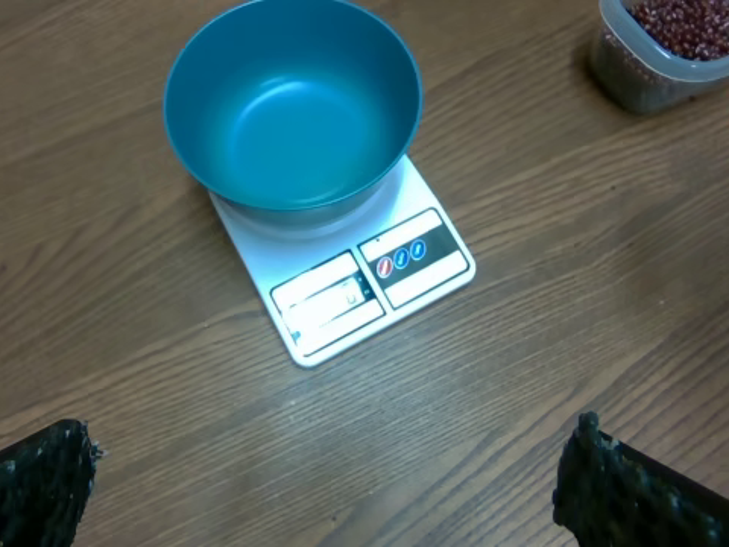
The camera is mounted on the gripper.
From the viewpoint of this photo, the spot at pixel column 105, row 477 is 327 mm away.
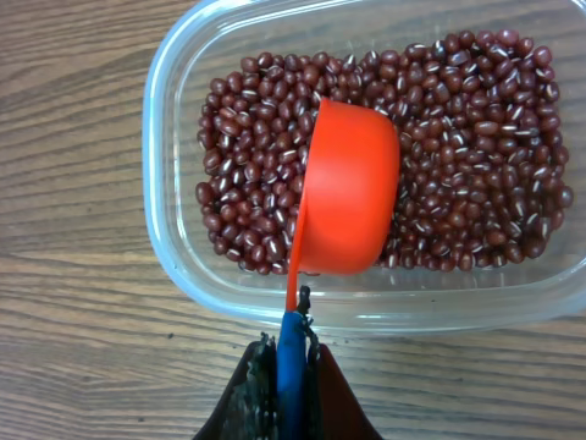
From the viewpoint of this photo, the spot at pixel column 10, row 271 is 253 mm away.
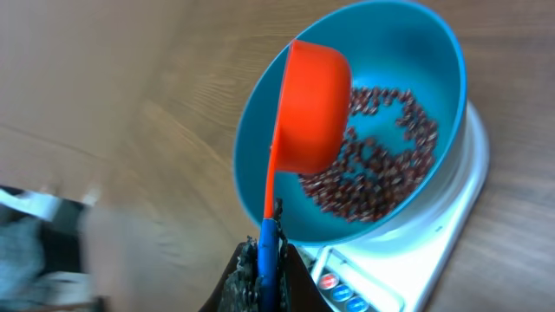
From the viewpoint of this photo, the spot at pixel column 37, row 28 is 671 mm away.
